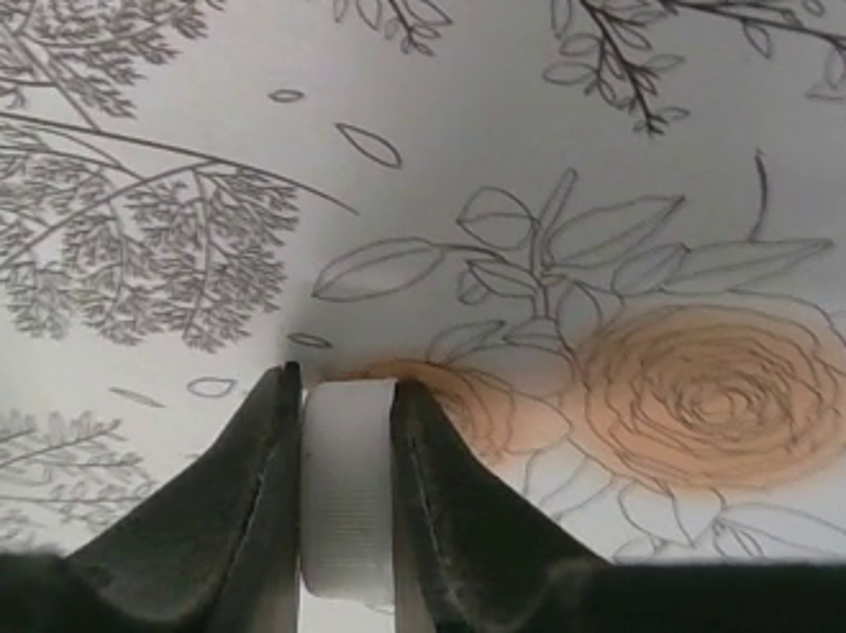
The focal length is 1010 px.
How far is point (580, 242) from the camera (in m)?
0.122
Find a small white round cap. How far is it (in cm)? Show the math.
Location: (349, 529)
Opposite edges: (347, 383), (347, 598)
Size in the image = 598 - 383 = 215 px
Physical size ≈ 3.1 cm
Depth = focal length × physical size / size in the image = 1010 × 3.1 / 215 = 14.6 cm
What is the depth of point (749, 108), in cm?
10.4
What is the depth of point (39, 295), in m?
0.152
